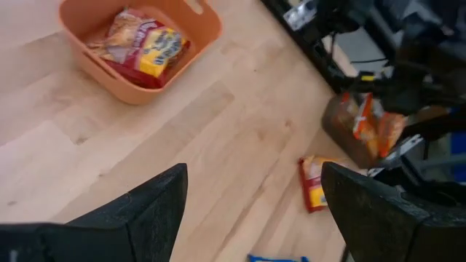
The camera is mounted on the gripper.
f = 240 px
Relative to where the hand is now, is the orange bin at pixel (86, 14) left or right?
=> left
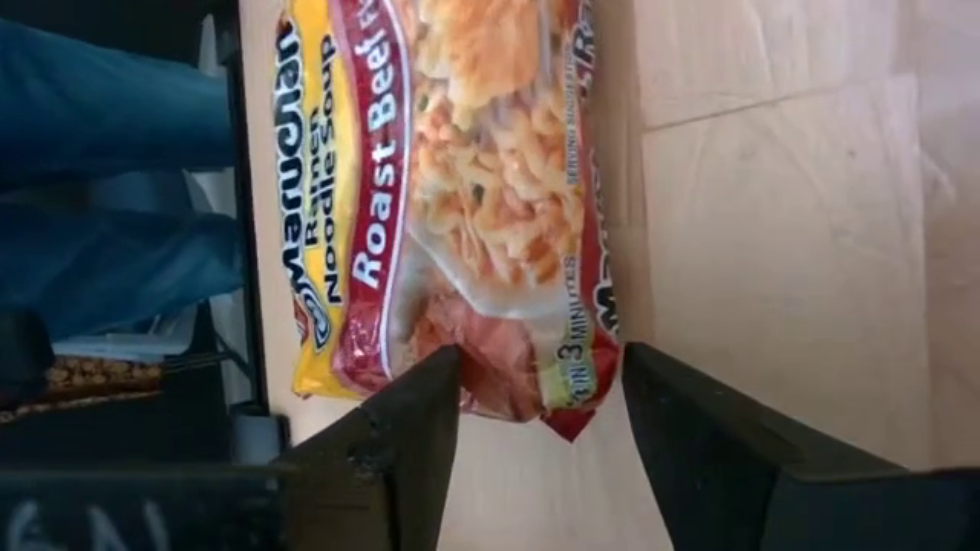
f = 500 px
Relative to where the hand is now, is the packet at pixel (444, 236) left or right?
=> left
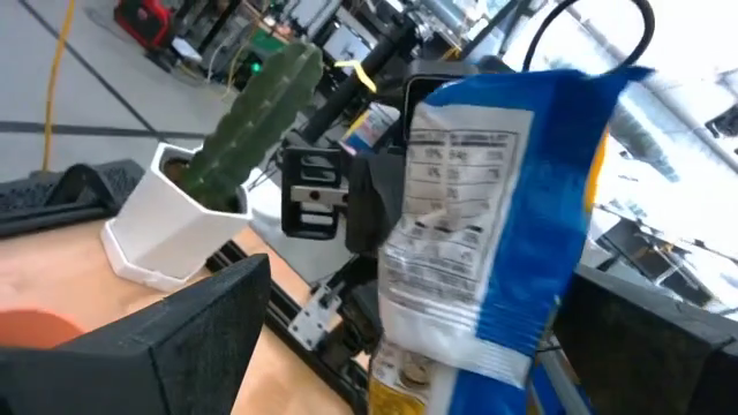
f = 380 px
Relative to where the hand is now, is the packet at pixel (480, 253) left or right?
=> right
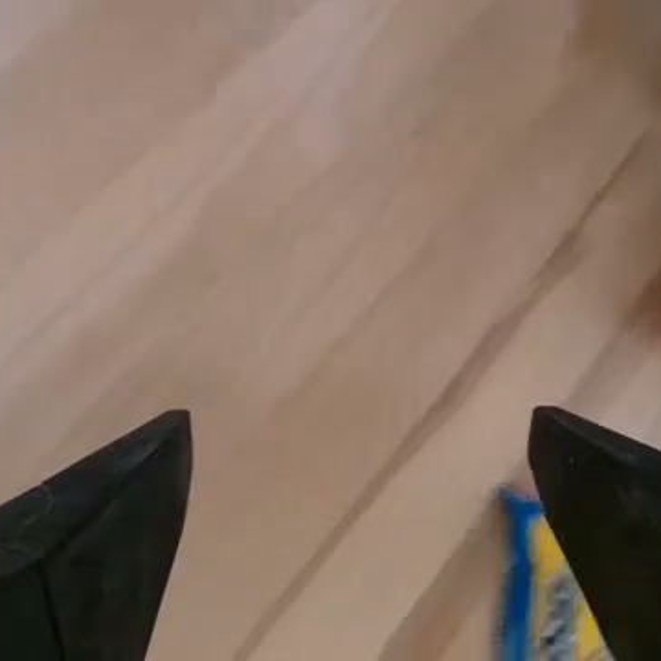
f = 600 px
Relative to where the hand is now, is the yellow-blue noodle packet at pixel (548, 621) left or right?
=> right
